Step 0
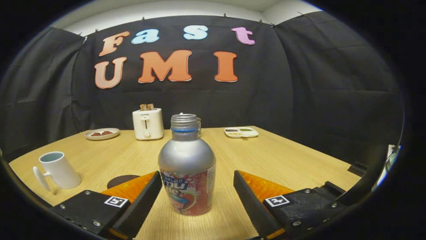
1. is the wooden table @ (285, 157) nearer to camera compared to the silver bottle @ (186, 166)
no
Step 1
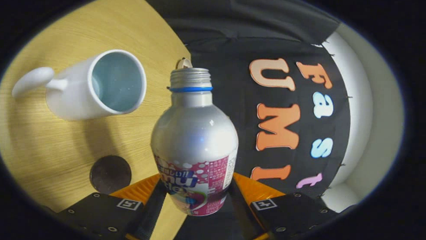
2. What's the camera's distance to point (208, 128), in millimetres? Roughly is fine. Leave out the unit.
88
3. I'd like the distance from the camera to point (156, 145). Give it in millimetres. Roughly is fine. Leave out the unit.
89
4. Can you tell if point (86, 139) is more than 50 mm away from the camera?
yes
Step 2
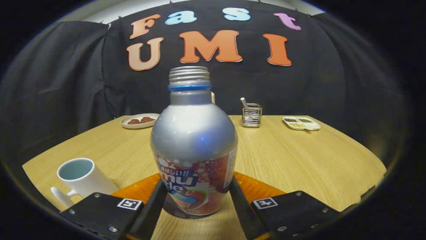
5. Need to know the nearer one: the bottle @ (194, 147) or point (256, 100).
bottle @ (194, 147)
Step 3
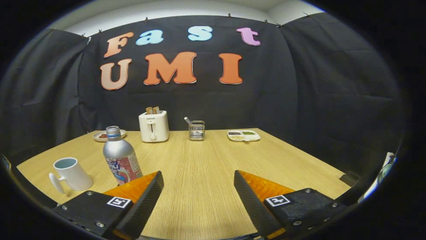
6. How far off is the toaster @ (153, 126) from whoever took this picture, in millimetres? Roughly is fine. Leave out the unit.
674
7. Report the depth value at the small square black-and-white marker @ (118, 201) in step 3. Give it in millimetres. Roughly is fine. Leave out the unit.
60
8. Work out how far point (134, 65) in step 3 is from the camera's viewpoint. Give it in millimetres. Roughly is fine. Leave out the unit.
841
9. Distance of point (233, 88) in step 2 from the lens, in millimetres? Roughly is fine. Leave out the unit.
817
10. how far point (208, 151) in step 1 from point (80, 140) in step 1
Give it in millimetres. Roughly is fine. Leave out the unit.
180
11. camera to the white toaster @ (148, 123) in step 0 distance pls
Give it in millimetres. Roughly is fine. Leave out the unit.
638
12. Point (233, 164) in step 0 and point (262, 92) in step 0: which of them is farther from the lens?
point (262, 92) in step 0
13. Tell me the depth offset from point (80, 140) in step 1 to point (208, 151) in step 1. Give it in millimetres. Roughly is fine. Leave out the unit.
-36
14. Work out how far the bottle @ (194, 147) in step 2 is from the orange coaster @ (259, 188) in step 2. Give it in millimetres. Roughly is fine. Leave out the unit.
75
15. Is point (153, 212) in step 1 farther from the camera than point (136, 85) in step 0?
no
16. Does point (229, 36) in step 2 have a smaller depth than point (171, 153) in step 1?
no
